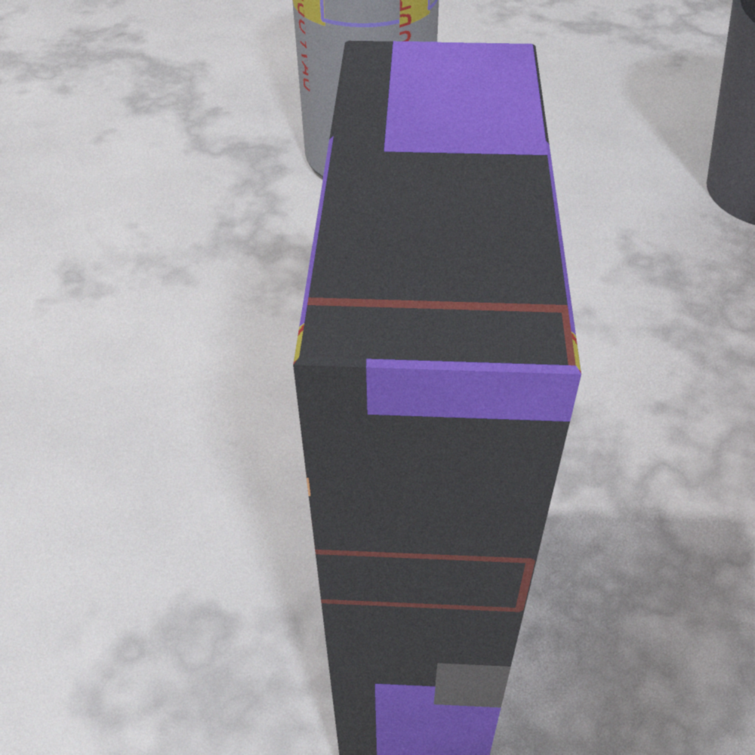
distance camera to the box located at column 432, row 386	4.8 inches
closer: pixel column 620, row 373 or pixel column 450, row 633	Pixel column 450, row 633
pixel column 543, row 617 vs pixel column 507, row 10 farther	Pixel column 507, row 10
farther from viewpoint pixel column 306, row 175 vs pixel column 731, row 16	Pixel column 306, row 175
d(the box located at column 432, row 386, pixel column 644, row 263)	12.0 inches
